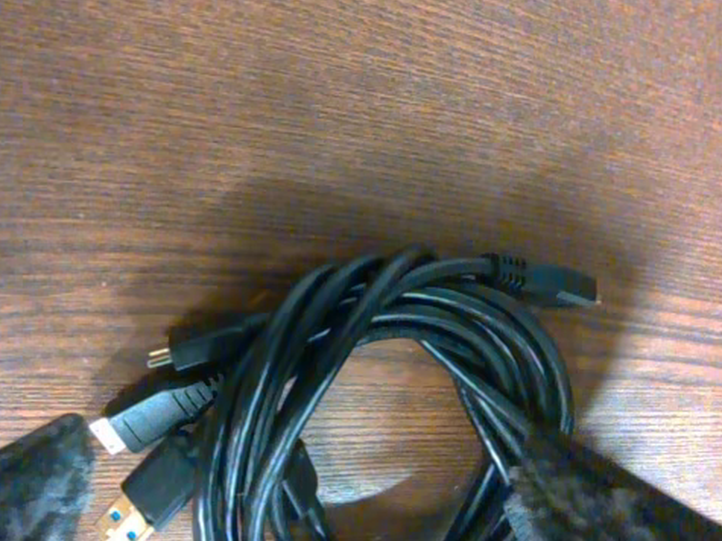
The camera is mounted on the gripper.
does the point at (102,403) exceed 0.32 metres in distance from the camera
No
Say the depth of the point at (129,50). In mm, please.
119 millimetres
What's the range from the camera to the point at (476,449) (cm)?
18.4 centimetres
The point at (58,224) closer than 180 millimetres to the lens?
Yes
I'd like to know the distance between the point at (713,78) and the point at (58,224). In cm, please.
24.1 centimetres
